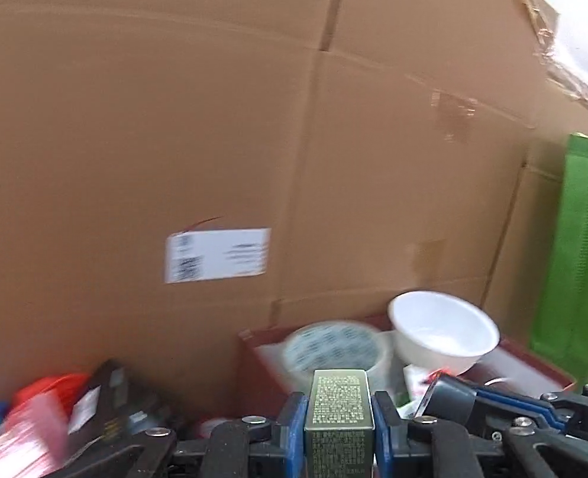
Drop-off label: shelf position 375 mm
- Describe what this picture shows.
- A black and blue gripper holds a small olive-green block in front of a dark red open box containing a white bowl and a roll of tape, with cardboard behind.
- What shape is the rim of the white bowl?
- Round
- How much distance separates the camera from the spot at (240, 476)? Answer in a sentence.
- The camera sees the spot at (240, 476) at a depth of 7.2 cm.
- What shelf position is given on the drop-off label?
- The drop-off label gives a shelf position of 375 mm.
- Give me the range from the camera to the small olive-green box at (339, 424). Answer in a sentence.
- The small olive-green box at (339, 424) sits 10.7 cm from the camera.
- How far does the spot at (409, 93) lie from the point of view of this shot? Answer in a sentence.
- The camera is separated from the spot at (409, 93) by 38.7 cm.
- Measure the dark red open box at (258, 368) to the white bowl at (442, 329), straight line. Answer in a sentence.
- The 3D distance between the dark red open box at (258, 368) and the white bowl at (442, 329) comes to 23.9 cm.
